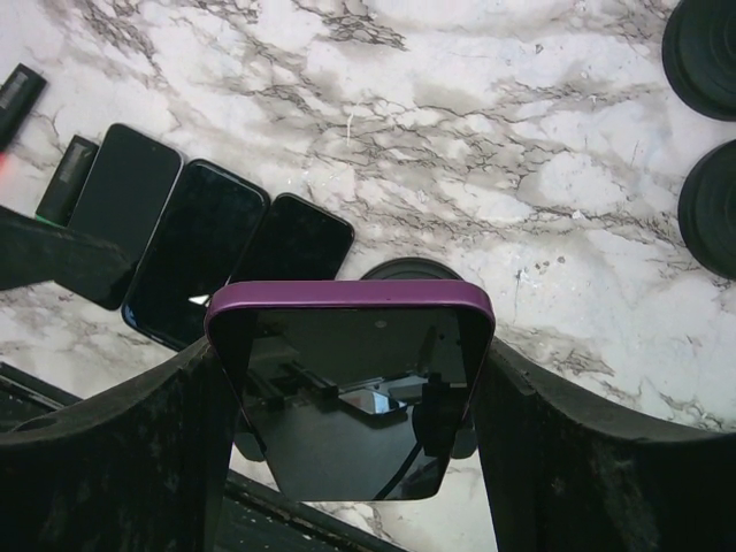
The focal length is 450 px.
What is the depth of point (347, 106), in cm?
36.1
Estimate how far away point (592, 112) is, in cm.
35.0
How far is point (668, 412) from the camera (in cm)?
35.9
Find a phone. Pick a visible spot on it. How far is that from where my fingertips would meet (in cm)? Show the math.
Where the fingertips would meet: pixel (353, 338), depth ≈ 14.9 cm
Phone: pixel (215, 209), depth ≈ 36.0 cm
Ahead = object depth - fingertip depth = 36.0 - 14.9 = 21.1 cm
Right of the fingertips ≈ -11.9 cm
Down from the fingertips ≈ -7.5 cm
Straight-line distance = √(ahead² + right² + down²) = √(21.1² + (-11.9)² + (-7.5)²) = 25.4 cm
